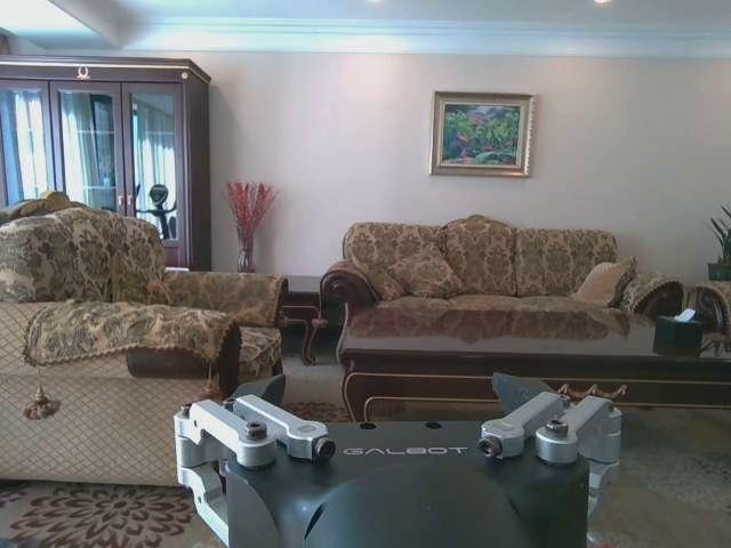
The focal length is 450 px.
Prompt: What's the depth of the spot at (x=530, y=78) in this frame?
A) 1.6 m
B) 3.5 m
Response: B) 3.5 m

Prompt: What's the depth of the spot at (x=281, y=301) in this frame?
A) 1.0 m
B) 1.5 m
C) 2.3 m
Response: C) 2.3 m

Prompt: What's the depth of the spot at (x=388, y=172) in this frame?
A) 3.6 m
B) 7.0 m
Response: A) 3.6 m

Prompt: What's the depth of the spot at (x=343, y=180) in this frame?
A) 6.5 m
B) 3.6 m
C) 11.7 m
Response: B) 3.6 m

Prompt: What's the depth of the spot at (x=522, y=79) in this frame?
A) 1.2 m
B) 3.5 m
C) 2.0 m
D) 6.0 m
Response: B) 3.5 m

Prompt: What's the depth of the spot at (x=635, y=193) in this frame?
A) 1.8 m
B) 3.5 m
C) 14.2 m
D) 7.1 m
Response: B) 3.5 m

